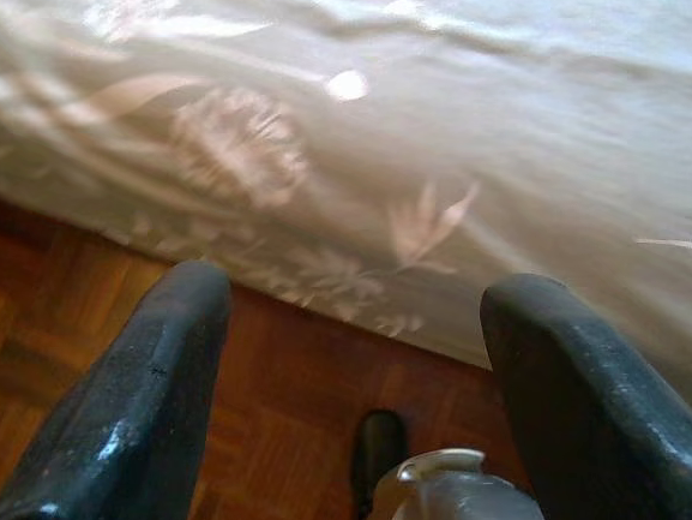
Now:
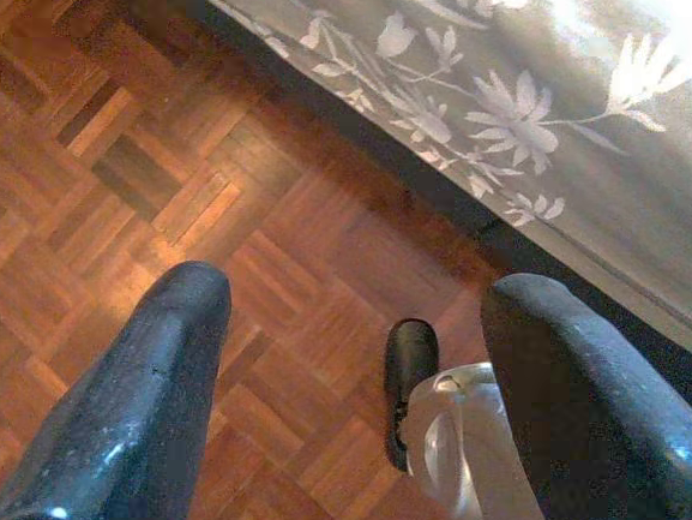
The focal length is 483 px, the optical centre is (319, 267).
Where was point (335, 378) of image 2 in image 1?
[294, 509]
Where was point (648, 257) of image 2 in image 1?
hidden
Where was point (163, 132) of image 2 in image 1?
[48, 323]
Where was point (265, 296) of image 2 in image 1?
hidden
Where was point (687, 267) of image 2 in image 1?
hidden
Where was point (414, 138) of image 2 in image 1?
[273, 281]
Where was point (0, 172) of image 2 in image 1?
out of view
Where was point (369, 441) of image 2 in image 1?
out of view
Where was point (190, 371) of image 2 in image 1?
on the gripper
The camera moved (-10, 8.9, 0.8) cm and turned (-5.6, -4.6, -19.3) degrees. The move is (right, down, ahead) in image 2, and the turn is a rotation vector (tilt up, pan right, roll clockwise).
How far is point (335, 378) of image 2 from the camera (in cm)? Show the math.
Same point in image 1: (294, 509)
Lens distortion: small
Corrected for the turn = (294, 509) rotated by (5.6, 4.6, 19.3) degrees = (265, 438)
Disparity in x = 265 − 335 = -70 px
Pixels from centre = 265 − 319 = -54 px
Depth = (focal length × move right − pixels from centre × move ahead) ÷ disparity = (483 × (-10) − (-54) × 0.8) ÷ (-70) = (-4830 − (-43.2)) ÷ (-70) = -4786.8 ÷ (-70) = 68.4 cm
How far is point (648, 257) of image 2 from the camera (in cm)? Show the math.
Same point in image 1: hidden, so can't triangulate
Estimated depth ≈ 38.4 cm
